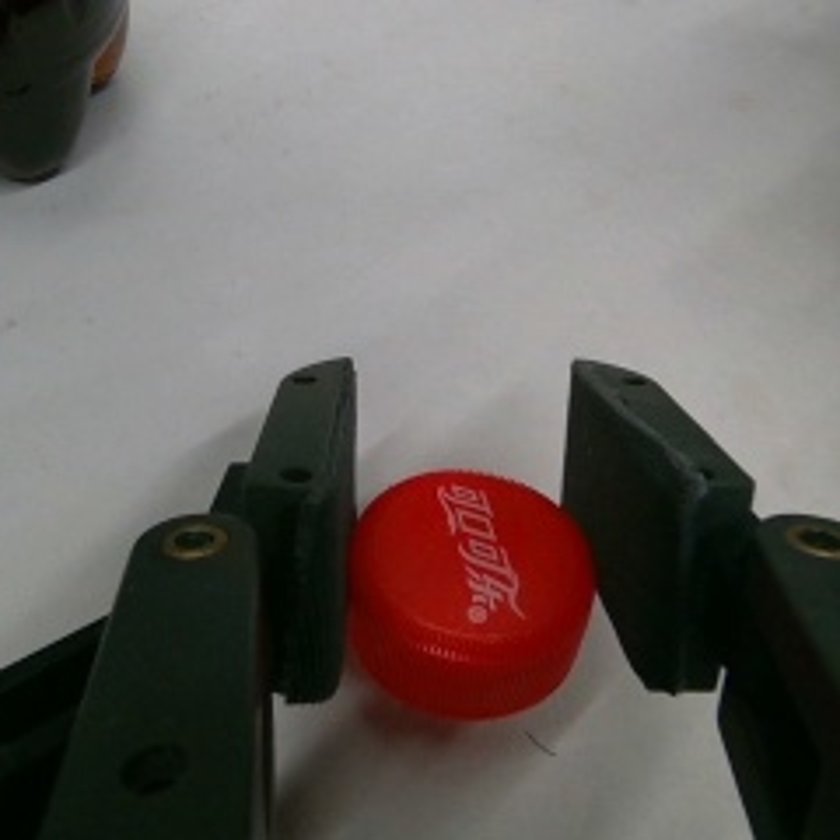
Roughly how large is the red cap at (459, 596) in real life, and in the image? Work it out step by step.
Actual size ≈ 2.6 cm
Opposite edges: (351, 596), (593, 596)
Size in pixels = 593 − 351 = 242 px
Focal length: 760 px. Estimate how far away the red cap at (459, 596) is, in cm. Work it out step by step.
Depth = focal length × actual size / size in pixels = 760 × 2.6 / 242 = 8.2 cm
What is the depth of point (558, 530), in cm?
8.5
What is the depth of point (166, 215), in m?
0.133
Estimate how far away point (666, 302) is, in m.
0.146
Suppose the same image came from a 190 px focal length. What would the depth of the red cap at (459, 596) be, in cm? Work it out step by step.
Depth = focal length × actual size / size in pixels = 190 × 2.6 / 242 = 2.0 cm
